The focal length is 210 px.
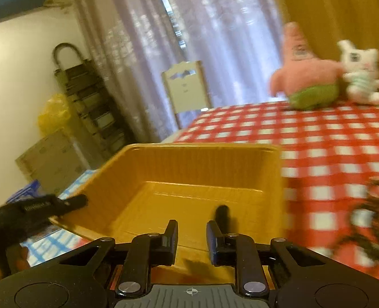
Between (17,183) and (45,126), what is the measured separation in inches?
21.73

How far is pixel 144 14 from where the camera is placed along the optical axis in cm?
146.9

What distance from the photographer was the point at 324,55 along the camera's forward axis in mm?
479

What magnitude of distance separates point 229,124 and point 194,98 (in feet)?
3.521

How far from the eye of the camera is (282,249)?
7.4cm

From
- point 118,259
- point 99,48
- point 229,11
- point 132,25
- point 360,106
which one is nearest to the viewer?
point 118,259

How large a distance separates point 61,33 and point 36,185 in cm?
185.2

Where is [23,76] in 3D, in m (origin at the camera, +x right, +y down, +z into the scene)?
(-1.520, -0.760, 1.432)

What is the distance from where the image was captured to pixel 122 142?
7.249 feet

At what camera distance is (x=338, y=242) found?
0.172 metres

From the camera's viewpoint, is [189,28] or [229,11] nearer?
[229,11]

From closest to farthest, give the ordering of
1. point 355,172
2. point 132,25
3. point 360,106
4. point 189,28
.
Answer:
point 355,172 < point 360,106 < point 189,28 < point 132,25

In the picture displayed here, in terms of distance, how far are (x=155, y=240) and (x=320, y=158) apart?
32.5 centimetres

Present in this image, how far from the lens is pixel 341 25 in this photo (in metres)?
0.409

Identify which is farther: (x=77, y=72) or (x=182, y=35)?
(x=77, y=72)

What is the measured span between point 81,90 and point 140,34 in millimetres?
814

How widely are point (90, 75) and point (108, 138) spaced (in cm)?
73.2

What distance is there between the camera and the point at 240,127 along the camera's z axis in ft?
1.734

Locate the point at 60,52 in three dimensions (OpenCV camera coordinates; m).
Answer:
(-1.341, -1.099, 1.751)

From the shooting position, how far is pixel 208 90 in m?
1.539

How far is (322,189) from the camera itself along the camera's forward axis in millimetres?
253

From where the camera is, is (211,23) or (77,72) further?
(77,72)

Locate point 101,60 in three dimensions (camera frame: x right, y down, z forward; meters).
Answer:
(-0.906, -0.990, 1.956)
